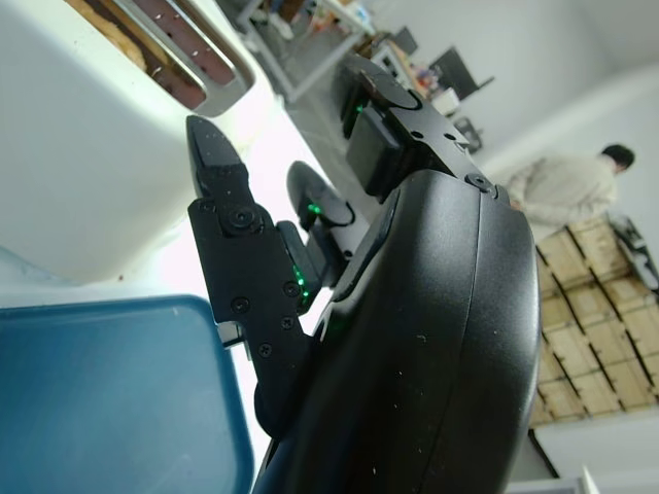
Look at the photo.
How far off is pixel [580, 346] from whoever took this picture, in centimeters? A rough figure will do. 283 centimeters.
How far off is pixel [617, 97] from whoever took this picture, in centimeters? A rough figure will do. 263 centimeters.
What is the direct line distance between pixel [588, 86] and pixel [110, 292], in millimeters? 4029 millimeters.
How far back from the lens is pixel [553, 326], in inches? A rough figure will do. 115 inches.
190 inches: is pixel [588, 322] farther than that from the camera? No.
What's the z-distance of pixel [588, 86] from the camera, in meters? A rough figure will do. 2.85 meters.
